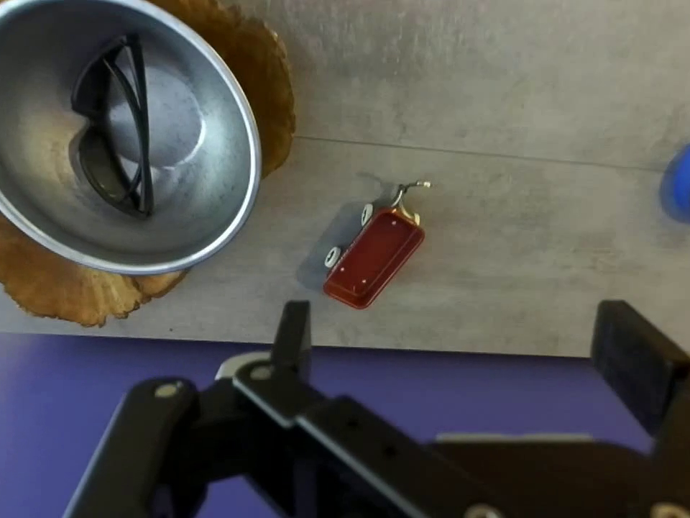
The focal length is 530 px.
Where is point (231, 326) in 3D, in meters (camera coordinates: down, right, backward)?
(0.070, -0.117, -0.543)

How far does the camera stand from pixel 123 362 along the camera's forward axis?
551 mm

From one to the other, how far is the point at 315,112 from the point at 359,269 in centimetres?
14.3

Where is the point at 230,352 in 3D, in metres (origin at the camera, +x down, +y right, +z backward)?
(0.099, -0.121, -0.561)

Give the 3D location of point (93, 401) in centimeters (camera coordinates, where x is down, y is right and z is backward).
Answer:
(13.9, -24.7, -52.2)

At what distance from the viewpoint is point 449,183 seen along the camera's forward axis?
475 millimetres

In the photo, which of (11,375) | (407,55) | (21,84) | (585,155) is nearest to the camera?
(21,84)

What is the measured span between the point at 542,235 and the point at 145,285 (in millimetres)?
368

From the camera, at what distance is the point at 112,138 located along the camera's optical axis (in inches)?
16.86

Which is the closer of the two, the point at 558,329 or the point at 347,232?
the point at 347,232

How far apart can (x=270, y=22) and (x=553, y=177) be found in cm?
27.8

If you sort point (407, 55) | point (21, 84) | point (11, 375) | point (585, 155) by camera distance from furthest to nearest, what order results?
point (11, 375) → point (585, 155) → point (407, 55) → point (21, 84)

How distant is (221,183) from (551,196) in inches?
11.67

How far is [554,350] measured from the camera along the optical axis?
0.58 meters

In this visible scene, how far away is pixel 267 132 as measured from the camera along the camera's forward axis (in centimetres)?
40.8

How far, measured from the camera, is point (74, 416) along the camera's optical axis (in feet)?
1.67

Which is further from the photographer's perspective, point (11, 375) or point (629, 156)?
point (11, 375)

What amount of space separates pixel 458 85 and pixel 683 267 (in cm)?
31.1

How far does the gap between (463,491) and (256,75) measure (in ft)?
1.19

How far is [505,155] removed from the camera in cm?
46.5

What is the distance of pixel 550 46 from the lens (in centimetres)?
41.9

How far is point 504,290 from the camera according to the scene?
0.54 m

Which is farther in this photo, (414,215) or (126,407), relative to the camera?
(414,215)
